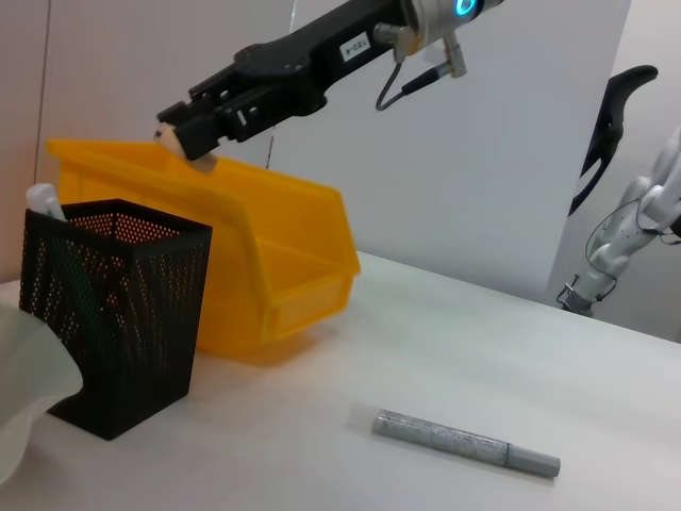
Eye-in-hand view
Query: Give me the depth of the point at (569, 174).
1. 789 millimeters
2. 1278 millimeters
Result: 1
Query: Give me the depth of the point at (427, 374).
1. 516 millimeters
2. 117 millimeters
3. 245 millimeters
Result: 1
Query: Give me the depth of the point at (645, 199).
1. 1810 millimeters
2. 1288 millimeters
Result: 1
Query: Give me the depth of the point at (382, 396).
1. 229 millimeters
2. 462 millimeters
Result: 2
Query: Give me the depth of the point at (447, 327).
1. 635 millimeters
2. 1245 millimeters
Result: 1
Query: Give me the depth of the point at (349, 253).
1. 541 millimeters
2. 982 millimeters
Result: 1
